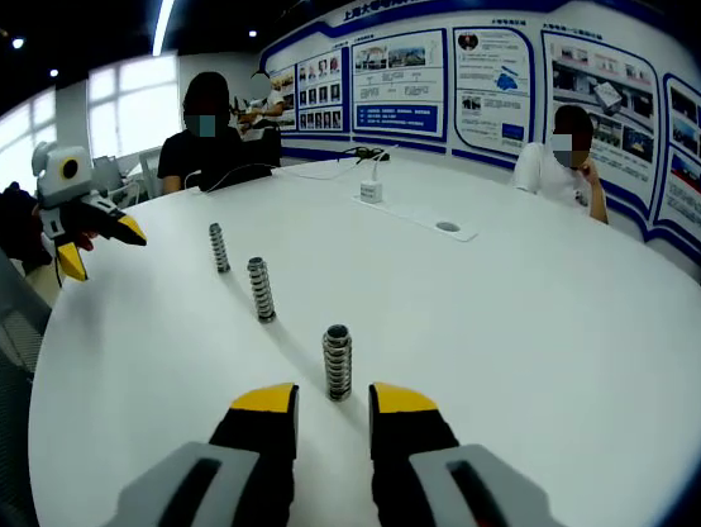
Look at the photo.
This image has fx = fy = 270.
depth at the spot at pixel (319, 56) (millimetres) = 2646
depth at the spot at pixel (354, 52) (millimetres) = 2254
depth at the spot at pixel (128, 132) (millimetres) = 2806
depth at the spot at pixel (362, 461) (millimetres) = 117
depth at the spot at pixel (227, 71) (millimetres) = 3487
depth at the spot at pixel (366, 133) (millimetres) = 2649
